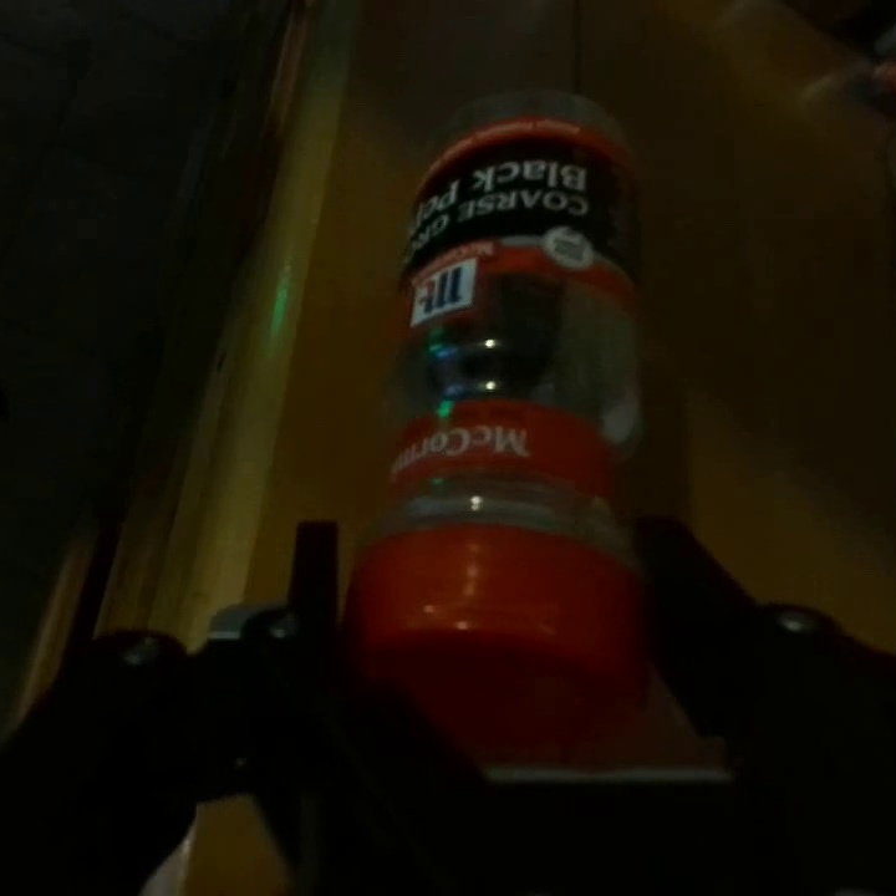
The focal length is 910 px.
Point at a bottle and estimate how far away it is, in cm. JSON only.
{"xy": [495, 607], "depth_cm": 13.2}
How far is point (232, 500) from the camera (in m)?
0.203
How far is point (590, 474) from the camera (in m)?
0.154
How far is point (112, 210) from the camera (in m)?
1.241
